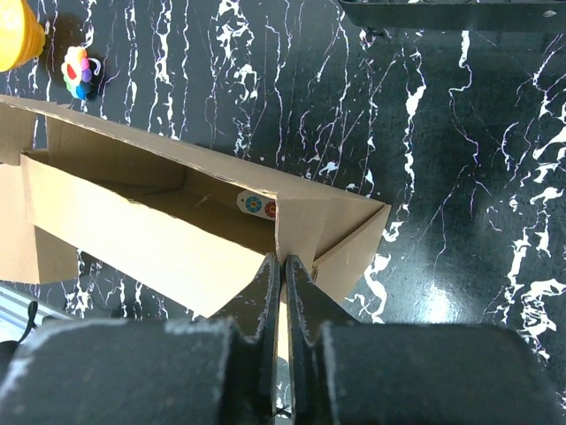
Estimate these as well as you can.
nearest to cam (the spot at pixel (x=297, y=235)|the spot at pixel (x=476, y=158)): spot at pixel (x=297, y=235)
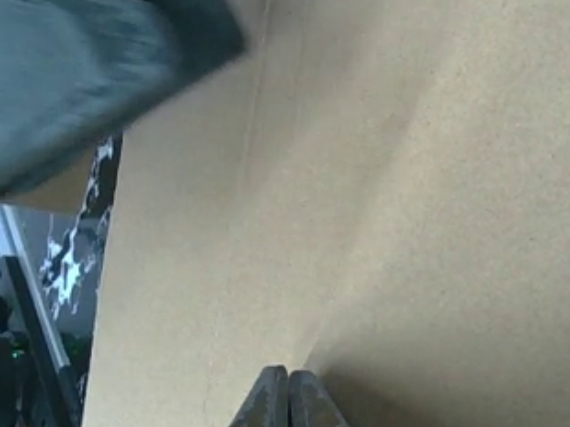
nearest to cam (the spot at pixel (x=407, y=251)|the spot at pixel (x=252, y=213)): spot at pixel (x=407, y=251)
